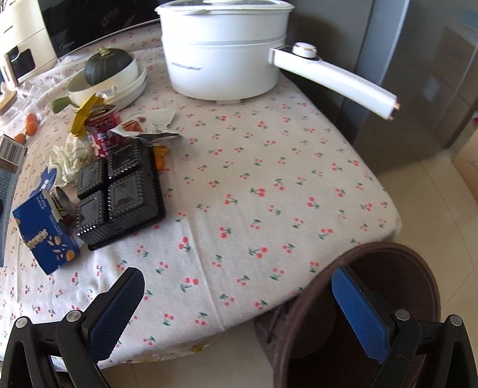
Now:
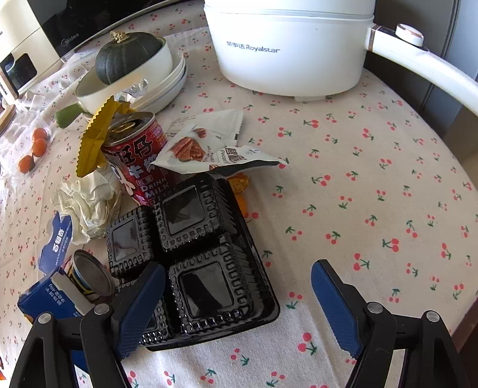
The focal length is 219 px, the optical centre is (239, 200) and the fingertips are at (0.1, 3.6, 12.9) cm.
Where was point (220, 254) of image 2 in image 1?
[134, 175]
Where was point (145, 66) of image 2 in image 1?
[117, 75]
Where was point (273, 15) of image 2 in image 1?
[197, 45]
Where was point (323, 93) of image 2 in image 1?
[236, 98]
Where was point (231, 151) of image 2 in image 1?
[158, 131]
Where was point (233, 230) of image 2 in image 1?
[149, 170]
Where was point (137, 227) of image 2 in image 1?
[97, 168]
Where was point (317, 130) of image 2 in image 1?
[223, 122]
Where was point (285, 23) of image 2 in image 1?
[204, 50]
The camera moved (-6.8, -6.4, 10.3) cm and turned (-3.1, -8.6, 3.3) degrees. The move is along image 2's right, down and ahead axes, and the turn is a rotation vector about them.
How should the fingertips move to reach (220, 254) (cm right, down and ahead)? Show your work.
Same point in image 1: (134, 175)
Lens distortion: large, but it has little effect on this depth
Without the rotation = (134, 175) rotated by (3.1, 8.6, -3.3) degrees = (170, 170)
Parallax in y = 170 − 254 = -84 px
Pixels from centre = 170 − 200 = -30 px
Depth = (focal length × move down − pixels from centre × move ahead) / parallax = (219 × (-6.4) − (-30) × 10.3) / (-84) = (-1401.6 − (-309)) / (-84) = -1092.6 / (-84) = 13.0 cm
Right of the camera = (x − centre x) × depth / focal length = (220 − 239) × 13.0 / 219 = -1.1 cm
Down from the camera = (y − centre y) × depth / focal length = (254 − 200) × 13.0 / 219 = 3.2 cm
Offset = (right, down, depth) − fingertips = (-1.1, 3.2, 13.0) − (0.1, 3.6, 12.9) = (-1.2, -0.4, 0.1) cm
Would the fingertips close on that exact spot? yes
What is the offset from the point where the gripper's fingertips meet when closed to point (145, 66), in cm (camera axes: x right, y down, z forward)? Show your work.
Same point in image 1: (117, 75)
Lens distortion: too large to triangulate
Estimated depth ≈ 20.6 cm
Right of the camera ≈ -11.1 cm
Down from the camera ≈ -15.8 cm
Offset = (right, down, depth) − fingertips = (-11.1, -15.8, 20.6) − (0.1, 3.6, 12.9) = (-11.2, -19.4, 7.7) cm
Would the fingertips close on that exact spot? no
